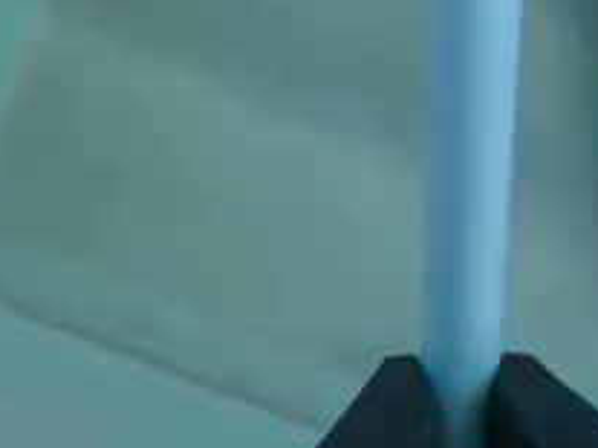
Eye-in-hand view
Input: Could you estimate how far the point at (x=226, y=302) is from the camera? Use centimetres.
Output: Around 20.6 cm
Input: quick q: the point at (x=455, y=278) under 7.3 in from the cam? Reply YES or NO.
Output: YES
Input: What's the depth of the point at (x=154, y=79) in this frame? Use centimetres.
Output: Around 19.4 cm
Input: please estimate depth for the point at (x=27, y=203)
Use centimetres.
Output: Around 19.8 cm
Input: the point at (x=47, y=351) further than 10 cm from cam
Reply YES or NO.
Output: YES
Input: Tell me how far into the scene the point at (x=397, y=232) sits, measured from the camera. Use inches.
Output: Around 8.1 in
